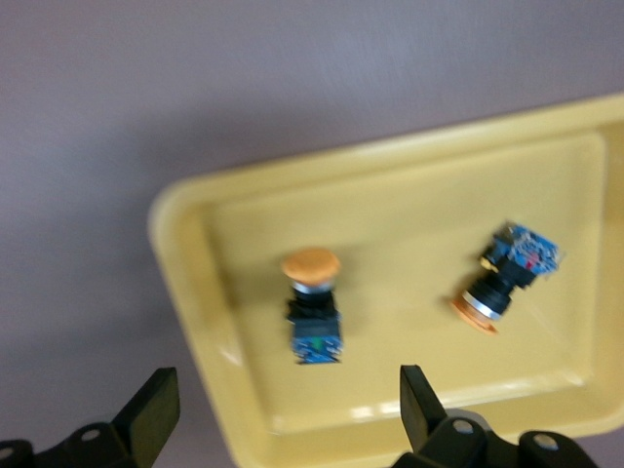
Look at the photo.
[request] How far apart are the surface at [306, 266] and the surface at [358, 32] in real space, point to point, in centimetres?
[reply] It's about 15.1 centimetres.
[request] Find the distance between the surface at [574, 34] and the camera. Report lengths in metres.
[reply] 0.228 metres from the camera.
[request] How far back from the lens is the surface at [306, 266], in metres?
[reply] Estimated at 0.258 metres.
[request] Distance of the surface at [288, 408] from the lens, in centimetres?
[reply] About 32.5 centimetres.
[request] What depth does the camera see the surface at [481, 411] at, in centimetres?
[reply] 32.0 centimetres from the camera.
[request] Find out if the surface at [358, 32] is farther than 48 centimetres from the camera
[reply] no
